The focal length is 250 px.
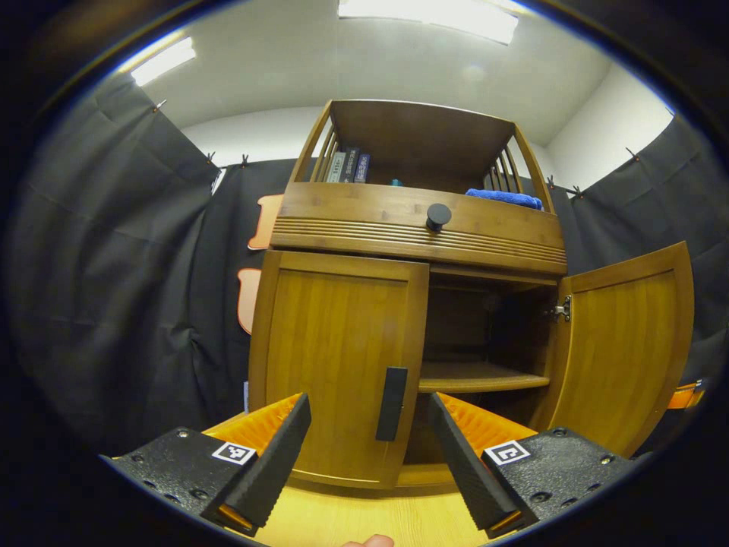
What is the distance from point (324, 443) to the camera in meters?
0.31

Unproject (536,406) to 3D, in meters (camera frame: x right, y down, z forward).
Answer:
(0.344, 0.304, 0.326)

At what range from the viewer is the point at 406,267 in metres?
0.38

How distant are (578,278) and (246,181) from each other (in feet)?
4.58

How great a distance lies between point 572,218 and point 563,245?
3.165 feet

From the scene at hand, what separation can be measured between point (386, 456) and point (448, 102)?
8.590ft

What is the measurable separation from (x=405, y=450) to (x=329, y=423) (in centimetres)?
14.0

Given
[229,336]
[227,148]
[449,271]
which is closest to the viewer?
[449,271]

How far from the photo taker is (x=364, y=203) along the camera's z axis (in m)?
0.42

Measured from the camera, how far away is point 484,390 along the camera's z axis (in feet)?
1.10

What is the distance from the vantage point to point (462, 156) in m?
0.74

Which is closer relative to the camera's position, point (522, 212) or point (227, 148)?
point (522, 212)

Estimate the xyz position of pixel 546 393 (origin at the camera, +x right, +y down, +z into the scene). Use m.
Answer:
(0.345, 0.260, 0.311)

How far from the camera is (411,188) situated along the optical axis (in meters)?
0.42

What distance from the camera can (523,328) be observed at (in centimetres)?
47.3

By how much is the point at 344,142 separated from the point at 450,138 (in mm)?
380

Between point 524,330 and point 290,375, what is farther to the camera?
point 524,330

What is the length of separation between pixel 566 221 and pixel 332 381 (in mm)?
1357

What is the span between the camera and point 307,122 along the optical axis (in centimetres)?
186.3

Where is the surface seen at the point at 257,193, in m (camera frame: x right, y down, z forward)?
(-0.533, -0.450, 1.061)

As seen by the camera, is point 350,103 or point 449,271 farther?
point 350,103

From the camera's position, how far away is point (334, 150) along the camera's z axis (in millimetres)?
713

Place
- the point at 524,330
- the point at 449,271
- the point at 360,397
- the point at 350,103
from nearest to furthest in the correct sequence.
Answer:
1. the point at 360,397
2. the point at 449,271
3. the point at 524,330
4. the point at 350,103
